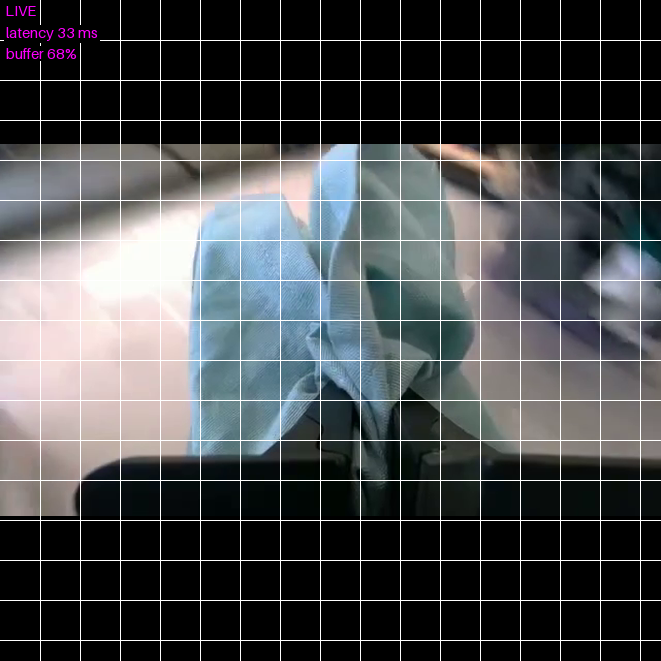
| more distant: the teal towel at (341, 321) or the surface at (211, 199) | the surface at (211, 199) |
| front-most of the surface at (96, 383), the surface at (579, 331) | the surface at (96, 383) |
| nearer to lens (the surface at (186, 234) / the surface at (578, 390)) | the surface at (578, 390) |
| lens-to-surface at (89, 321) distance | 0.29 meters |
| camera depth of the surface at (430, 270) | 0.11 meters |
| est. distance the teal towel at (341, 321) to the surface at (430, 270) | 0.04 meters |
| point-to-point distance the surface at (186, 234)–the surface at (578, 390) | 0.45 meters |
